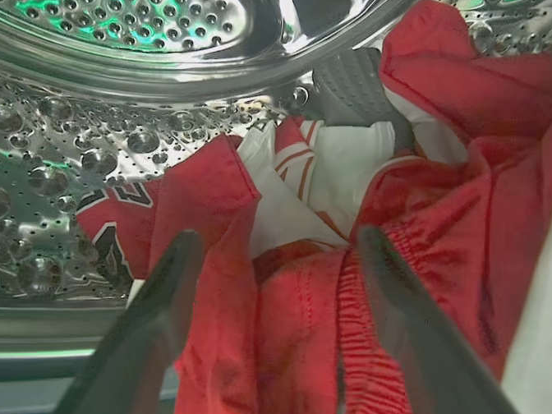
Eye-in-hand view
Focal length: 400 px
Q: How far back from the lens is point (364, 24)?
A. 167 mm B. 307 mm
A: B
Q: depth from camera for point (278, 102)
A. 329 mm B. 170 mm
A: A
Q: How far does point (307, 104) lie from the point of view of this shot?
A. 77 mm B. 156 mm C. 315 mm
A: C
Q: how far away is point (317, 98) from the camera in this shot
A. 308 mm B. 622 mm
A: A
